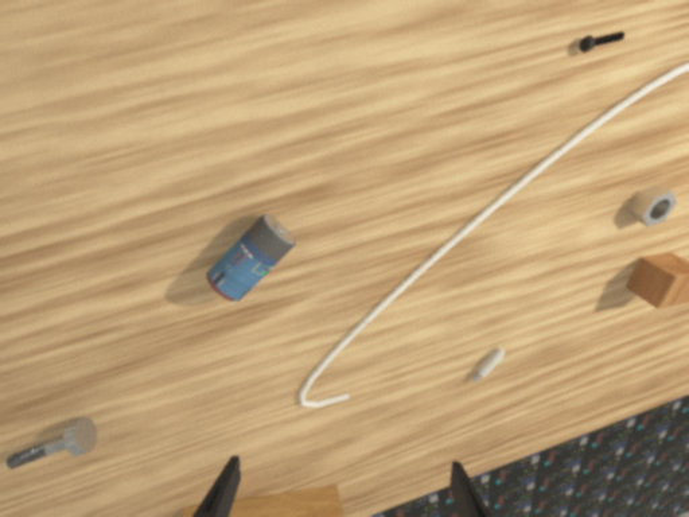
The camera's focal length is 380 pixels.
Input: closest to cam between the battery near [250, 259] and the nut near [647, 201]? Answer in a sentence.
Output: Of the battery near [250, 259] and the nut near [647, 201], the shallower in depth is the battery.
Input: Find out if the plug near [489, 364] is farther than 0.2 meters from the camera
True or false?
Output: True.
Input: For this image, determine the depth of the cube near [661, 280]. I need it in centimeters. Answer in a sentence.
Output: The cube near [661, 280] is at a depth of 31.8 centimeters.
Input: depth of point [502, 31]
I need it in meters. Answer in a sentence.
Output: Point [502, 31] sits 0.209 meters from the camera.
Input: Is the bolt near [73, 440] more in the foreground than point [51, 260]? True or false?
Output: False.
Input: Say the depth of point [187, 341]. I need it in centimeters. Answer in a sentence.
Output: From the viewpoint of this photo, point [187, 341] is 26.3 centimeters away.
